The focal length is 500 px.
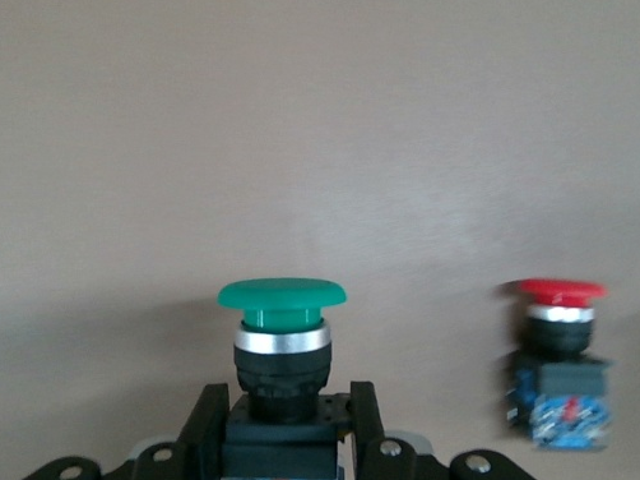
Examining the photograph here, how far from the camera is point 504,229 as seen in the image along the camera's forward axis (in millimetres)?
257

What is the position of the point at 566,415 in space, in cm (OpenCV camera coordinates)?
(11.3, 8.0, 22.5)

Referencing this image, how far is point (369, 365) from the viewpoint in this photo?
0.248 m

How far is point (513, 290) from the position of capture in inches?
10.07

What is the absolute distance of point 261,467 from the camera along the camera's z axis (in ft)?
0.444

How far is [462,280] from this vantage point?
25.4 cm

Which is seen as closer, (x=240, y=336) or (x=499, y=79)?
(x=240, y=336)

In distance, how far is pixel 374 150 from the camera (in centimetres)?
25.5

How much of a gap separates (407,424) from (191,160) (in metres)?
0.171

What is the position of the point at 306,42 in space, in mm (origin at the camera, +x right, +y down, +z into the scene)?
(-7, -103, 256)

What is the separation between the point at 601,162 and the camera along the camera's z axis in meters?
0.263

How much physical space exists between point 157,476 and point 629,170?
10.68 inches

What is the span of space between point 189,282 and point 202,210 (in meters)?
0.037

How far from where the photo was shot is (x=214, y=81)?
0.826ft

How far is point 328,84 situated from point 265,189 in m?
0.064

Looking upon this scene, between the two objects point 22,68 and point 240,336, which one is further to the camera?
point 22,68
